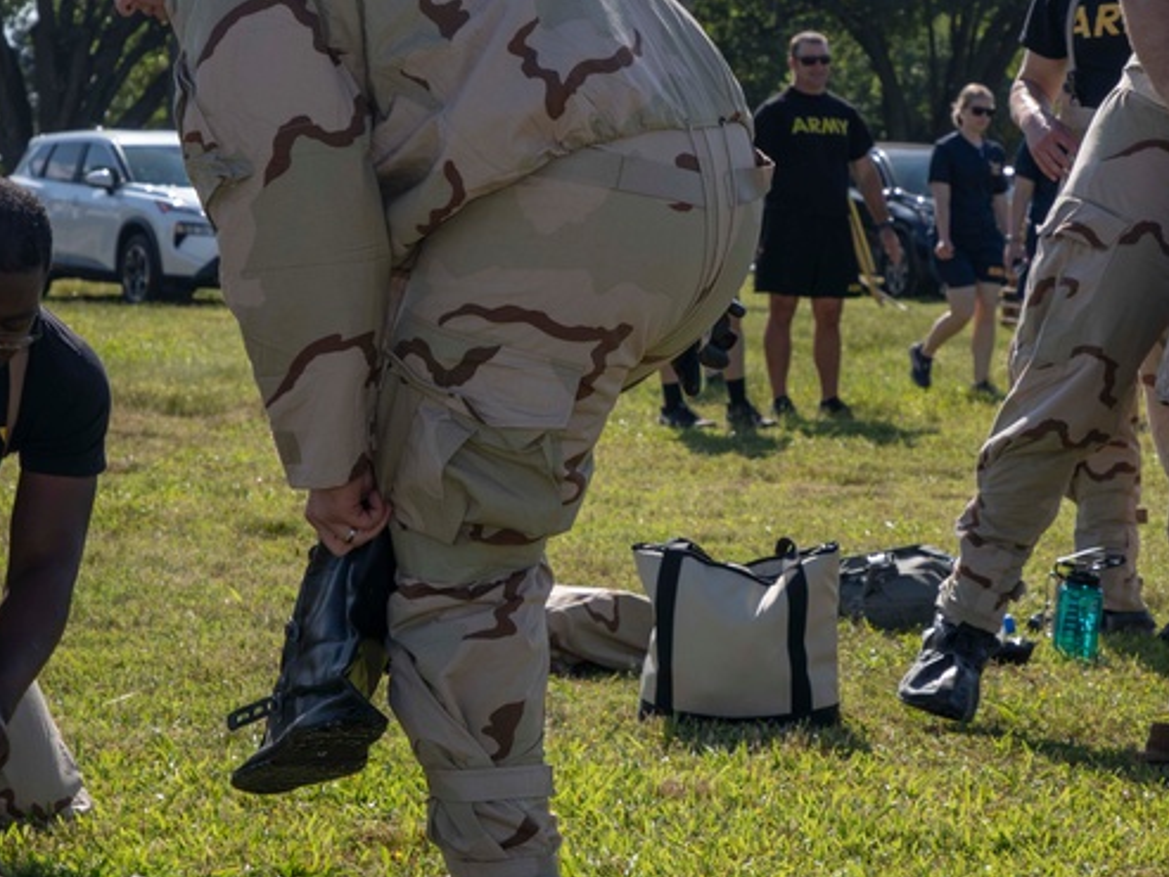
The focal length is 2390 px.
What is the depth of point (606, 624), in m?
5.973
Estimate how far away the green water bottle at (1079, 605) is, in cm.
635.5
